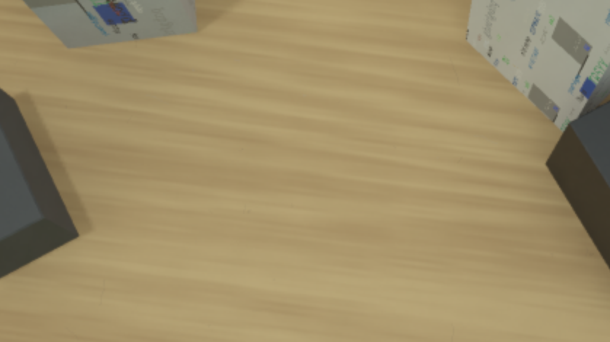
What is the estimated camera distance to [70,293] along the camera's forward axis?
1.483 ft

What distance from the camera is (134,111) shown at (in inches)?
18.62

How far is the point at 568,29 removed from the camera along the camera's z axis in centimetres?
35.6

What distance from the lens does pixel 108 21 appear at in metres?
0.458

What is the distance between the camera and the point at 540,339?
1.378 ft
